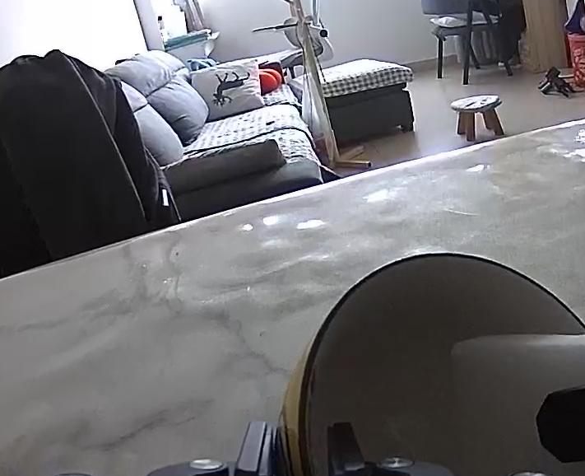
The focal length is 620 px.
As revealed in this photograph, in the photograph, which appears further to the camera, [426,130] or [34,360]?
[426,130]

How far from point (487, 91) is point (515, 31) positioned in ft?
2.346

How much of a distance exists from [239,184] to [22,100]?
51.2 centimetres

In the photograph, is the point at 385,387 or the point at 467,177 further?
the point at 467,177

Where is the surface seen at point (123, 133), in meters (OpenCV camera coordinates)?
(-0.322, -0.204, 1.130)

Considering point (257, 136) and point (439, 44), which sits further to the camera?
point (439, 44)

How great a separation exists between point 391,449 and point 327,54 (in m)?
3.951

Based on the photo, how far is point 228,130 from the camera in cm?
268.7

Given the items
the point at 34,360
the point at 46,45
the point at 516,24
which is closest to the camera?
the point at 34,360

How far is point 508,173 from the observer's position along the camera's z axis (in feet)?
1.656

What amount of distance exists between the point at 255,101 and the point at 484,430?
308.6 cm

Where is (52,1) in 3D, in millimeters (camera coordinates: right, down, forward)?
(-992, -998, 2271)

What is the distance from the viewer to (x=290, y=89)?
3.416 metres

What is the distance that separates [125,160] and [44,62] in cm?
28.1

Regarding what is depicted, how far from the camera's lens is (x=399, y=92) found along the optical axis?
331.9 centimetres

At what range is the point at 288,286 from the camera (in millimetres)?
417

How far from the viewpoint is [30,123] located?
1039 millimetres

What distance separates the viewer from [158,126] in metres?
2.369

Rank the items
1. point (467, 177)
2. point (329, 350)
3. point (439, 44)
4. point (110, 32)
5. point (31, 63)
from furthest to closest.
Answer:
point (439, 44)
point (110, 32)
point (31, 63)
point (467, 177)
point (329, 350)

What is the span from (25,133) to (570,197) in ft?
3.070

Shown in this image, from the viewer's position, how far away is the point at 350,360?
0.161m

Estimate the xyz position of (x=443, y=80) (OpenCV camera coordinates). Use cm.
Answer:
(112.0, -119.5, 439.8)

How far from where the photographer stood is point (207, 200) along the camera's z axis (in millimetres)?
1321
